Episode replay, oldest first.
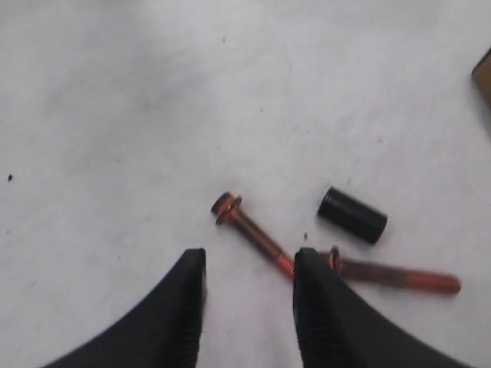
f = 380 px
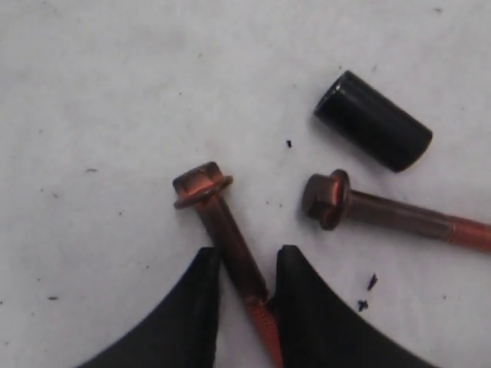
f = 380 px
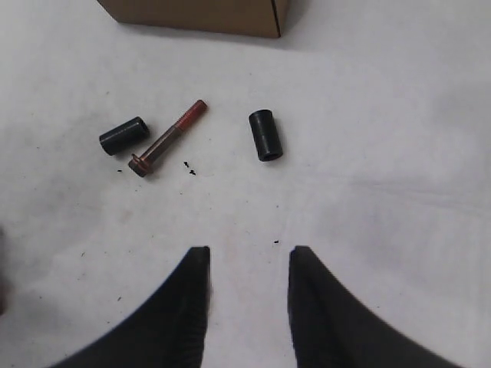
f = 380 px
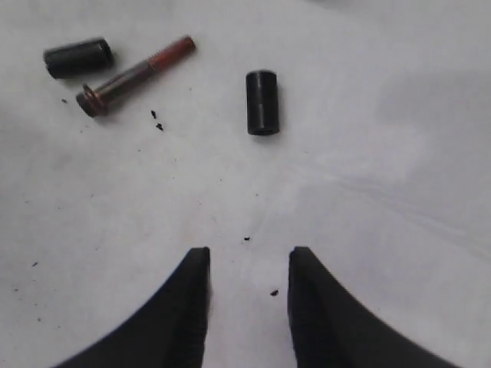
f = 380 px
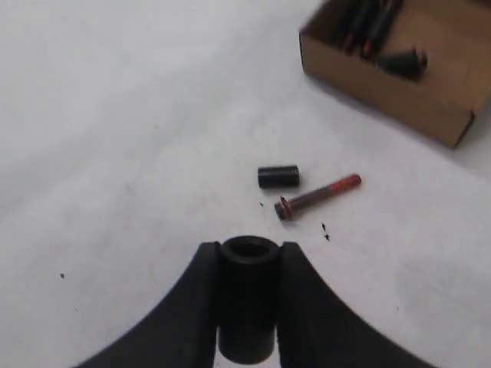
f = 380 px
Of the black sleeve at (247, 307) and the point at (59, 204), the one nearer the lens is the black sleeve at (247, 307).
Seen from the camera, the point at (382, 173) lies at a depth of 315 mm.
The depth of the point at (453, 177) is 304 mm.
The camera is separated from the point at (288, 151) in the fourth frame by 217 mm.
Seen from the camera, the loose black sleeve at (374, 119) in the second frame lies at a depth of 112 mm.
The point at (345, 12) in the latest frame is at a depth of 352 mm.
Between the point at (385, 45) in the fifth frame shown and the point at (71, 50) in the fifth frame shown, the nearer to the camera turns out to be the point at (385, 45) in the fifth frame shown.
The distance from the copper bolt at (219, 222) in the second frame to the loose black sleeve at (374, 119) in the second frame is 55 mm.
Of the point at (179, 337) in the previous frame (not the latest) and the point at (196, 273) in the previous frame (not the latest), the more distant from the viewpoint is the point at (196, 273) in the previous frame (not the latest).
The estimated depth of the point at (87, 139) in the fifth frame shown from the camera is 378 mm.
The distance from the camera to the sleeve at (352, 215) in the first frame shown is 200 mm.
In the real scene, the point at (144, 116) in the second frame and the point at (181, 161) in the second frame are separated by 19 mm, point to point.
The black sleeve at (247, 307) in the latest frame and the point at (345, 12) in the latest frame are 318 mm apart.
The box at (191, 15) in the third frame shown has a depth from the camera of 292 mm.
